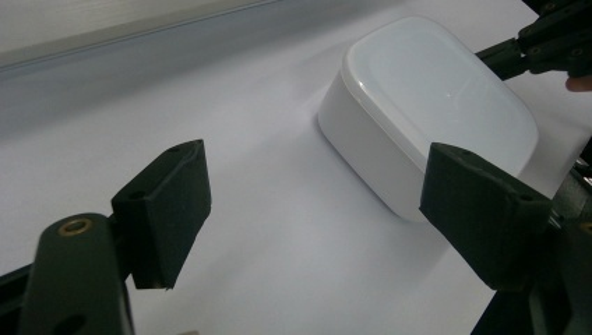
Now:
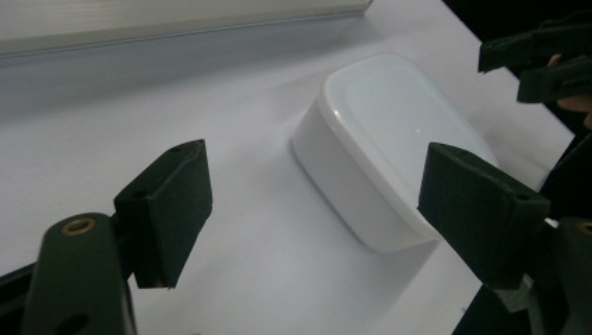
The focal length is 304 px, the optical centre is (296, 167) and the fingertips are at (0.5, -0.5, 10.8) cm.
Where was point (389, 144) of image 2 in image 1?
[418, 112]
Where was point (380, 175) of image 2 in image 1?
[410, 144]
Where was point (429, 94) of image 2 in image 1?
[459, 56]
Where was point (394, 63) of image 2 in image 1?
[419, 26]
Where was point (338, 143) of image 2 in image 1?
[365, 115]
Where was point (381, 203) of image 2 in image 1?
[413, 172]
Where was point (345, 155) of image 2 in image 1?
[373, 127]
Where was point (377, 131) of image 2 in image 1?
[405, 100]
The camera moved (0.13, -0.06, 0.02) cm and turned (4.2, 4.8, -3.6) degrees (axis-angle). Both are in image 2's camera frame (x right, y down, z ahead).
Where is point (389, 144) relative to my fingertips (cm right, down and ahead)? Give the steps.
Match in image 1: (418, 112)
Lens distortion: small
Without the rotation = (418, 112) rotated by (-4.2, -4.8, 3.6) degrees = (391, 143)
Parallax in x = 391 - 389 = 2 px, too small to triangulate
Depth by eye ≈ 18.0 cm
Right of the camera = (x - centre x) · depth / focal length = (389 - 296) · 18.0 / 304 = 5.5 cm
Down from the camera = (y - centre y) · depth / focal length = (144 - 167) · 18.0 / 304 = -1.4 cm
Offset = (right, down, depth) - fingertips = (5.5, -1.4, 18.0) - (0.5, -0.5, 10.8) = (5.0, -0.9, 7.2) cm
Is that point where the fingertips would close? no
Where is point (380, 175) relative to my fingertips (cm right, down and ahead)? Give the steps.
Match in image 1: (410, 144)
Lens distortion: small
Without the rotation = (410, 144) rotated by (-4.2, -4.8, 3.6) degrees = (382, 173)
Parallax in x = 382 - 380 = 2 px, too small to triangulate
Depth by eye ≈ 16.9 cm
Right of the camera = (x - centre x) · depth / focal length = (380 - 296) · 16.9 / 304 = 4.7 cm
Down from the camera = (y - centre y) · depth / focal length = (175 - 167) · 16.9 / 304 = 0.4 cm
Offset = (right, down, depth) - fingertips = (4.7, 0.4, 16.9) - (0.5, -0.5, 10.8) = (4.2, 0.9, 6.1) cm
Is that point where the fingertips would close? no
